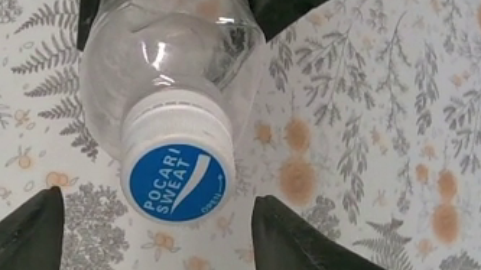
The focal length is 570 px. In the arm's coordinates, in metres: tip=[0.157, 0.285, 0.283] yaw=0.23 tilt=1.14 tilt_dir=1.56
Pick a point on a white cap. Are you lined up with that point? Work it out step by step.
White cap: at (176, 137)
Going straight down, the gripper lands at: (157, 207)
Gap right in the image ≈ -0.004 m
Gap up in the image ≈ 0.015 m
Image right, in the arm's axes = (cos(yaw), sin(yaw)) = (cos(0.23), sin(0.23)) = (0.974, 0.228)
Image up, in the arm's axes = (-sin(yaw), cos(yaw)) = (-0.228, 0.974)
Move = gap right · image right + gap up · image up = -0.004 · (0.974, 0.228) + 0.015 · (-0.228, 0.974) = (-0.007, 0.014) m
New position = tip + move = (0.157, 0.285) + (-0.007, 0.014) = (0.150, 0.299) m
Length of the move = √((-0.007)² + 0.014²) = 0.016 m
Lined up (within 0.02 m)? 0.016 < 0.02, so yes
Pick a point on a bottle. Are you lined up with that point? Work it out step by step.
Bottle: at (176, 51)
Going straight down, the gripper lands at: (157, 207)
Gap right in the image ≈ 0.006 m
Gap up in the image ≈ 0.045 m
Image right, in the arm's axes = (cos(yaw), sin(yaw)) = (cos(0.23), sin(0.23)) = (0.974, 0.228)
Image up, in the arm's axes = (-sin(yaw), cos(yaw)) = (-0.228, 0.974)
Move = gap right · image right + gap up · image up = 0.006 · (0.974, 0.228) + 0.045 · (-0.228, 0.974) = (-0.004, 0.045) m
New position = tip + move = (0.157, 0.285) + (-0.004, 0.045) = (0.153, 0.330) m
Length of the move = √((-0.004)² + 0.045²) = 0.045 m
Lined up (within 0.02 m)? 0.045 ≥ 0.02, so no
